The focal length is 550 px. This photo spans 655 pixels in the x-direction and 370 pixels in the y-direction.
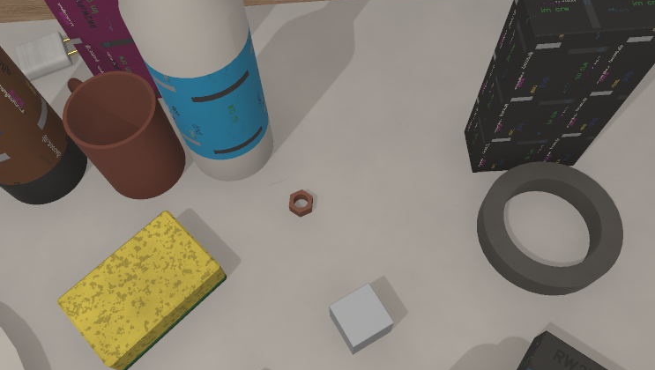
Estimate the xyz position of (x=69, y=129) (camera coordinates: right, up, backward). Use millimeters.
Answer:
(-196, 42, -413)

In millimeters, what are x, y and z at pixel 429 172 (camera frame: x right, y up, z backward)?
(91, 11, -490)

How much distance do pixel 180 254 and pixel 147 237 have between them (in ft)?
0.10

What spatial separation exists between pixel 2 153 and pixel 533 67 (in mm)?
386

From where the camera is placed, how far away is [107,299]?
412mm

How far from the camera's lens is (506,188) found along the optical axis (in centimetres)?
45.5

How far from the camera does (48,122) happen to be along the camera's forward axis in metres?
0.44

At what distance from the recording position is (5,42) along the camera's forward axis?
1.869 ft

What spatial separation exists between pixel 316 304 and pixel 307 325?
1.8cm

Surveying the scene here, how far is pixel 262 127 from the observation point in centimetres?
45.3

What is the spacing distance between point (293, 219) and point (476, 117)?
17.8 centimetres

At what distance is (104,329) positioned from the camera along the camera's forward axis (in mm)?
402

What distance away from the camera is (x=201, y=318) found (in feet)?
1.43

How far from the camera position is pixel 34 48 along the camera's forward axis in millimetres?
545

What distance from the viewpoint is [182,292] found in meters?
0.41

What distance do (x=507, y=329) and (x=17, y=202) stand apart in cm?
43.3

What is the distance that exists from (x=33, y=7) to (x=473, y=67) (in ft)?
4.39

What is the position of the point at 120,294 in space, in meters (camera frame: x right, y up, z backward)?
(-0.157, -0.083, -0.414)
